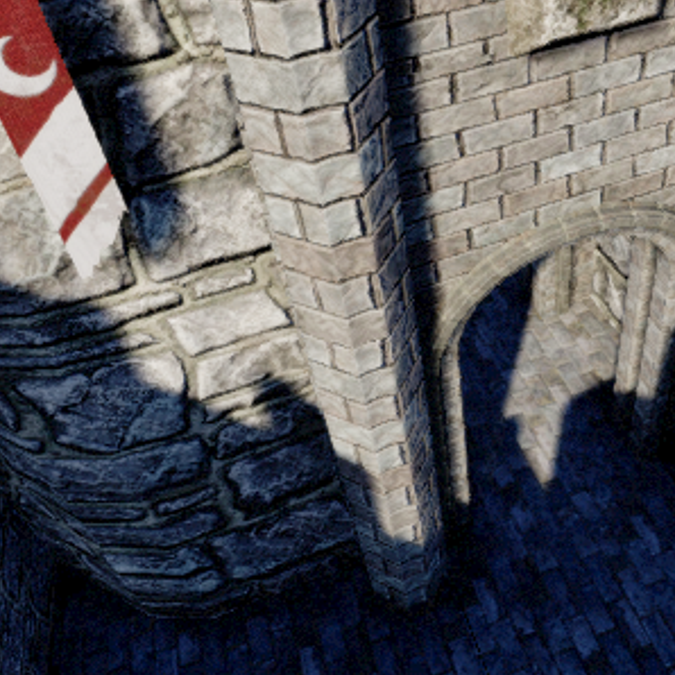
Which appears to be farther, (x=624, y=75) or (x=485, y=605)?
(x=485, y=605)

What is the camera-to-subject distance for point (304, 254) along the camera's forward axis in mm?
3528

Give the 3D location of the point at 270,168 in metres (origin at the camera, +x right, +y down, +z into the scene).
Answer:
(-0.29, -0.77, 3.18)

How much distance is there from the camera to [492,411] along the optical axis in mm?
7580

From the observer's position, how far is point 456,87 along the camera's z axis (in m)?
3.54

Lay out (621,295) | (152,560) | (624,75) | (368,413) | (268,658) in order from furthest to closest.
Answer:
1. (621,295)
2. (268,658)
3. (152,560)
4. (368,413)
5. (624,75)

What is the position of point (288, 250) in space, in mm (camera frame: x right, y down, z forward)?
(-229, -450, 3569)

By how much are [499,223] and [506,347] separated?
393 centimetres

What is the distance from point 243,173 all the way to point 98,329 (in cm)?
124

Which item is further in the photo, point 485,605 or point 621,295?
point 621,295

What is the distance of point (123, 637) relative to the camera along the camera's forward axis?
6.84 meters

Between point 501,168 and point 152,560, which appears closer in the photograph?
point 501,168

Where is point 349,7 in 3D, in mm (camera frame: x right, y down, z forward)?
(48, -1285, 2634)

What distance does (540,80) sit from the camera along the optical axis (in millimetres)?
3632

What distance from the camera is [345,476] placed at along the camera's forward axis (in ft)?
16.8

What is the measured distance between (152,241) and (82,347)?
811 mm

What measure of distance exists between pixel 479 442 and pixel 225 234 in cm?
429

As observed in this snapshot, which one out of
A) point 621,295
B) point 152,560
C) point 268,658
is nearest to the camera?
point 152,560

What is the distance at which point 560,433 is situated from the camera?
7284 millimetres

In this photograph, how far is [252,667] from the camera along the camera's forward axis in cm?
649

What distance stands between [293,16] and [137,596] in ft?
17.6

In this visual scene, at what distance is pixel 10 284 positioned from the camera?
3.82 m

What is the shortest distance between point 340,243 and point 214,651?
4.45 metres
